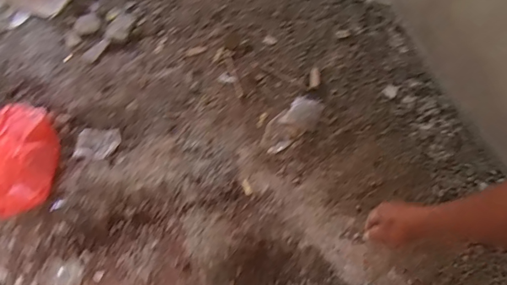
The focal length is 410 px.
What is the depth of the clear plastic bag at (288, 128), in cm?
155.3
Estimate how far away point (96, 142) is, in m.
1.543
